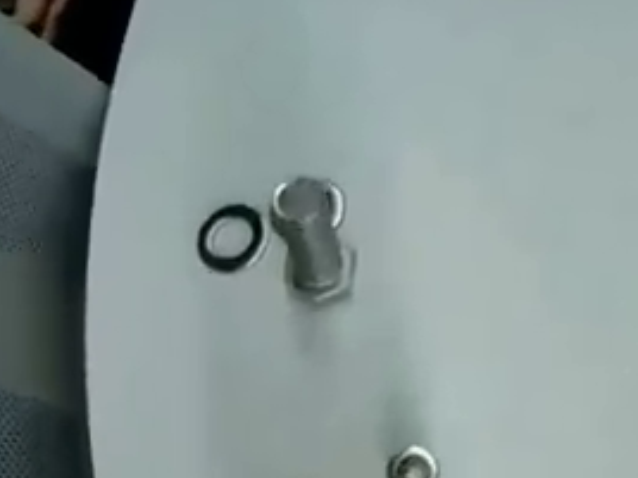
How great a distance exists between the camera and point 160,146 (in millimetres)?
283

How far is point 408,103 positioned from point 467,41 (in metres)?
0.07

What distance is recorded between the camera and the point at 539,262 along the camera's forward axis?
0.22 m

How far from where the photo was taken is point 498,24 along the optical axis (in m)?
0.29

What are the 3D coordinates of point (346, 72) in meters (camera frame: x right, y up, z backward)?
(0.014, 0.098, -0.286)

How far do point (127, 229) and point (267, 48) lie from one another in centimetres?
14.1

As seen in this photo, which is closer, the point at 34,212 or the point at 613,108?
the point at 613,108

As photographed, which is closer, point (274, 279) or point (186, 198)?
point (274, 279)

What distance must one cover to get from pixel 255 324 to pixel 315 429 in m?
0.05

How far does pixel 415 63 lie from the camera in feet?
0.93

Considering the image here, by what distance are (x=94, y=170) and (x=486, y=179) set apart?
0.795 feet

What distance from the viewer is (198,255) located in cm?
24.5

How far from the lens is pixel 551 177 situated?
237 millimetres

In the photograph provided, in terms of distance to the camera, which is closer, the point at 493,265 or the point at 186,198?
the point at 493,265

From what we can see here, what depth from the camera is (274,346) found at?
21.9 cm

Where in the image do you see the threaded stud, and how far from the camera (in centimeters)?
(413,472), 18.5 centimeters

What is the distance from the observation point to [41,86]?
283mm

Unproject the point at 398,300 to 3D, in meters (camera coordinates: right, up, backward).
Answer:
(0.035, -0.027, -0.220)
